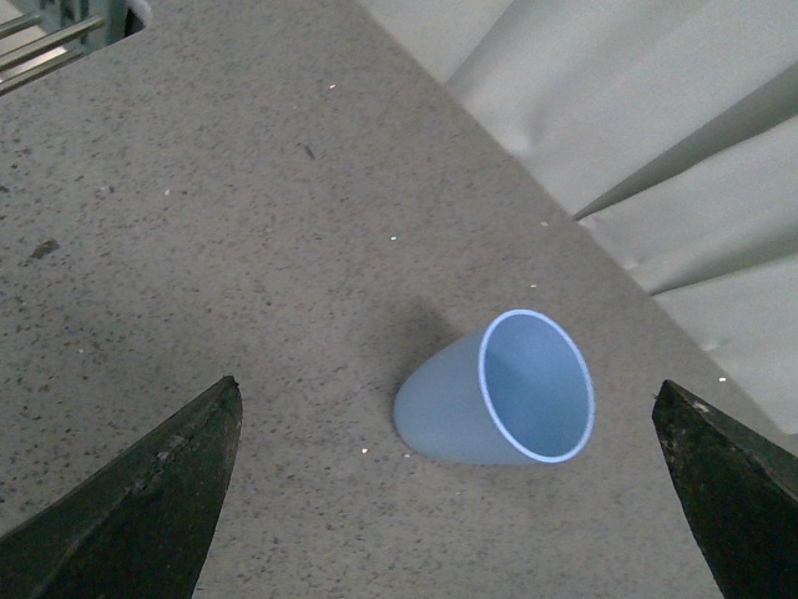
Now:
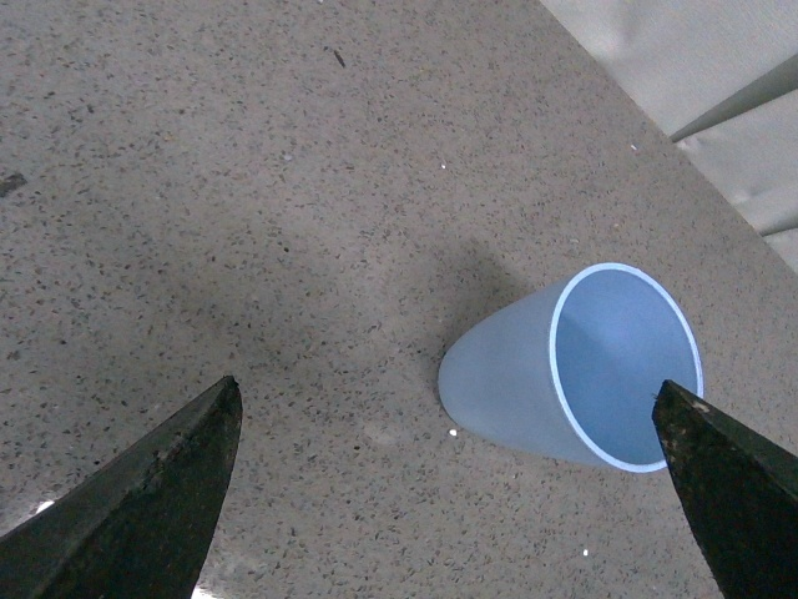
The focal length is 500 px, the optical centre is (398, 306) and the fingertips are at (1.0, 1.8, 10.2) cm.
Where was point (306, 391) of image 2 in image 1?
[285, 420]
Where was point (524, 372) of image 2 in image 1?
[462, 397]
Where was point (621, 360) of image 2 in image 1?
[537, 387]
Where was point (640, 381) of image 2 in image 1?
[551, 404]
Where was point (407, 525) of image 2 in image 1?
[370, 535]
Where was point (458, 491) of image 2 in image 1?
[412, 505]
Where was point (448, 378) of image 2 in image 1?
[402, 408]
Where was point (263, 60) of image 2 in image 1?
[249, 153]
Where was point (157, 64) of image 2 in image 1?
[166, 155]
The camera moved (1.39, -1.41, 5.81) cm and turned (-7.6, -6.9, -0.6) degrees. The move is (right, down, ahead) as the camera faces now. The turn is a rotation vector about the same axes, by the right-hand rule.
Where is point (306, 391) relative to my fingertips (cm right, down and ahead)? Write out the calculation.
Match in image 1: (285, 420)
Lens distortion: small
With the camera's turn undone = (285, 420) rotated by (7.6, 6.9, 0.6) degrees = (348, 349)
Disparity in x = 348 − 306 = 42 px
Pixels from centre = 348 − 398 = -50 px
Depth = (focal length × move right − pixels from centre × move ahead) ÷ disparity = (500 × 1.39 − (-50) × 5.81) ÷ 42 = (695 − (-290.5)) ÷ 42 = 985.5 ÷ 42 = 23.5 cm
Right of the camera = (x − centre x) × depth ÷ focal length = (306 − 398) × 23.5 ÷ 500 = -4.3 cm
Down from the camera = (y − centre y) × depth ÷ focal length = (391 − 306) × 23.5 ÷ 500 = 4.0 cm
Offset = (right, down, depth) − fingertips = (-4.3, 4.0, 23.5) − (1.0, 1.8, 10.2) = (-5.3, 2.2, 13.3) cm
Between the fingers? no
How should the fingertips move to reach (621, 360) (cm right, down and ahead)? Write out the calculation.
Match in image 1: (537, 387)
Lens distortion: small
With the camera's turn undone = (537, 387) rotated by (7.6, 6.9, 0.6) degrees = (602, 324)
Disparity in y = 324 − 360 = -36 px
Pixels from centre = 324 − 306 = 18 px
Depth = (focal length × move down − pixels from centre × move ahead) ÷ disparity = (500 × (-1.41) − 18 × 5.81) ÷ (-36) = (-705 − 104.58) ÷ (-36) = -809.58 ÷ (-36) = 22.5 cm
Right of the camera = (x − centre x) × depth ÷ focal length = (621 − 398) × 22.5 ÷ 500 = 10.0 cm
Down from the camera = (y − centre y) × depth ÷ focal length = (360 − 306) × 22.5 ÷ 500 = 2.4 cm
Offset = (right, down, depth) − fingertips = (10.0, 2.4, 22.5) − (1.0, 1.8, 10.2) = (9.0, 0.6, 12.3) cm
Between the fingers? no
